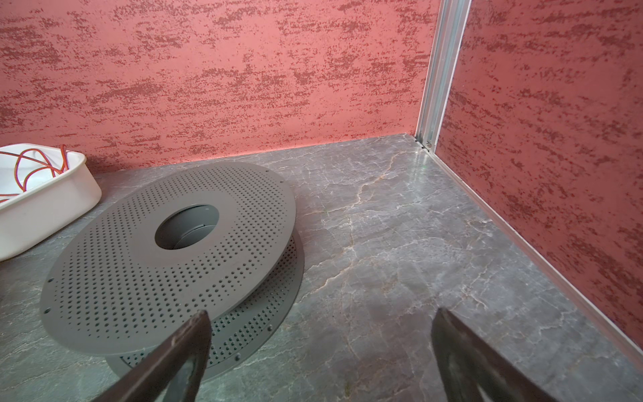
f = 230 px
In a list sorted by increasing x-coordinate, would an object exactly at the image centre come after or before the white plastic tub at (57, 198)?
After
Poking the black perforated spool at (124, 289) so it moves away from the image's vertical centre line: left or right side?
Right
